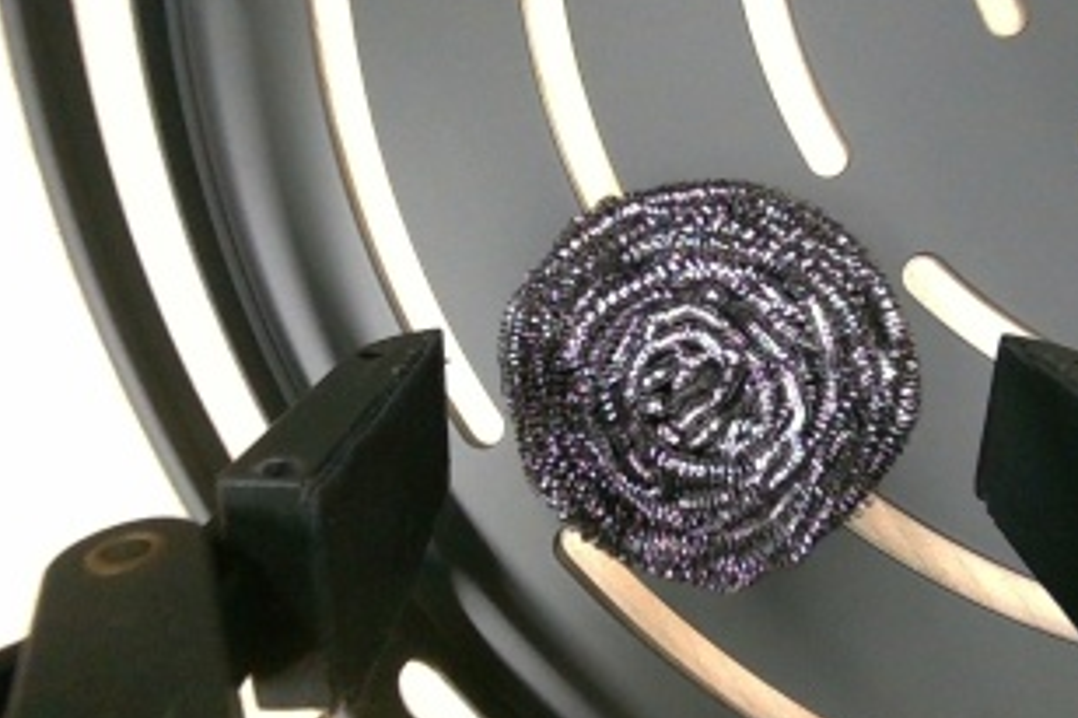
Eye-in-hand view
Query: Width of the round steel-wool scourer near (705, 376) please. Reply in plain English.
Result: It measures about 60 mm.
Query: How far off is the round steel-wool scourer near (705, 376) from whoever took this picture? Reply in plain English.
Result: It's roughly 109 mm from the lens.
